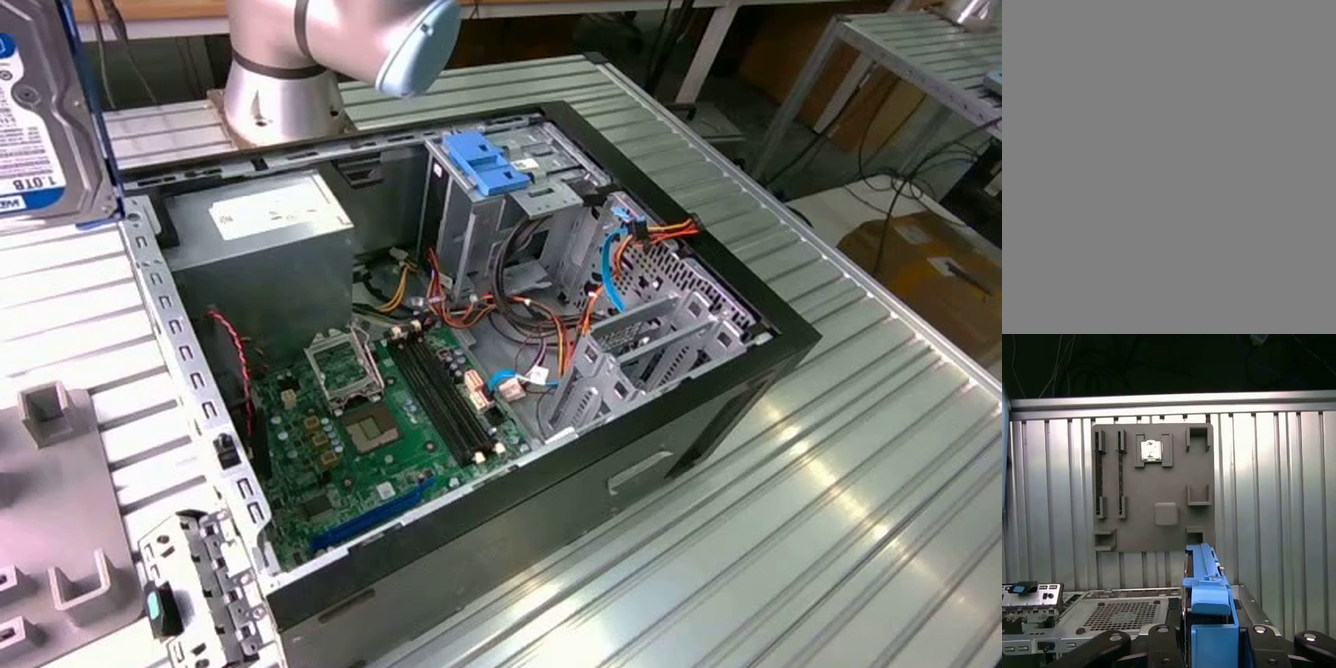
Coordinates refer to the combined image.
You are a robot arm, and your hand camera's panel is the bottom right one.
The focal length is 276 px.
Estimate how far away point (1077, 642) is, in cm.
30.4
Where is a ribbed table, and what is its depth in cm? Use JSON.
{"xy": [1316, 509], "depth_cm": 48.6}
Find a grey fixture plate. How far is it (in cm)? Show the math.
Location: (1152, 490)
Edges: (1152, 423), (1155, 551)
Size in the image = sqrt((1155 - 1152)**2 + (551 - 423)**2) = 128 px
Physical size ~ 21.9 cm
Distance from the camera = focal length * physical size / size in the image = 276 * 21.9 / 128 = 47.2 cm
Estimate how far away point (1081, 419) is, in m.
0.47
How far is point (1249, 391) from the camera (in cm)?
132.3
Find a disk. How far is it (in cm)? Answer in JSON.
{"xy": [1208, 595], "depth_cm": 13.2}
